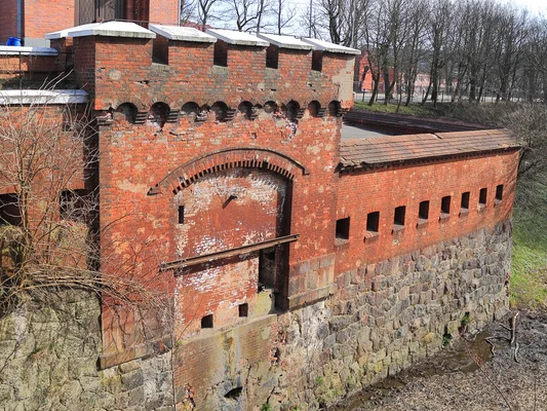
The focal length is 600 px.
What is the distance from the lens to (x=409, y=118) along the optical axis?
18.3 m

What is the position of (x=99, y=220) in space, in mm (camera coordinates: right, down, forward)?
(-2287, 195, 7796)

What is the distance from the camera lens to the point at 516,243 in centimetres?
2119

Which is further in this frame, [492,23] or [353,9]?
[492,23]

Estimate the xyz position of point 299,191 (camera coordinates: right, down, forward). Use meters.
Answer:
(0.44, -0.24, 10.28)

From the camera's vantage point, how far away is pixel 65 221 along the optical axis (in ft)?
24.8

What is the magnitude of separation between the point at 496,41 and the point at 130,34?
4367 cm

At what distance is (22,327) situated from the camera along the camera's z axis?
7384mm

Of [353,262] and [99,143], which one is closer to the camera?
[99,143]

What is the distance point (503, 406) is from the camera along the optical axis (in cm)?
1192

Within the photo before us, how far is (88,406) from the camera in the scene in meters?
8.15

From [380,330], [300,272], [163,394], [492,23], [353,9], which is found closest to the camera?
[163,394]

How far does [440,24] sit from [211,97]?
37.9 meters

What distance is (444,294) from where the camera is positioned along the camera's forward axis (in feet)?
47.3

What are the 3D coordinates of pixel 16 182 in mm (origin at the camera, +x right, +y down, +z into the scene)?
(-2963, -267, 6848)

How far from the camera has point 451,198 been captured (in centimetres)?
1403

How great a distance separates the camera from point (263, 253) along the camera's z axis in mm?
10584

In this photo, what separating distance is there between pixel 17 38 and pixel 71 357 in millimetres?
5826

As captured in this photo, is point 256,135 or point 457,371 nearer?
point 256,135

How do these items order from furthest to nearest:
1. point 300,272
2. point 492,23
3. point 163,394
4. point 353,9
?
point 492,23, point 353,9, point 300,272, point 163,394

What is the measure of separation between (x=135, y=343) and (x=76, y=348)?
2.91 feet

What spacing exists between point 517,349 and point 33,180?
12.0 m

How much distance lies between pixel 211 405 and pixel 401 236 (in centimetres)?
554
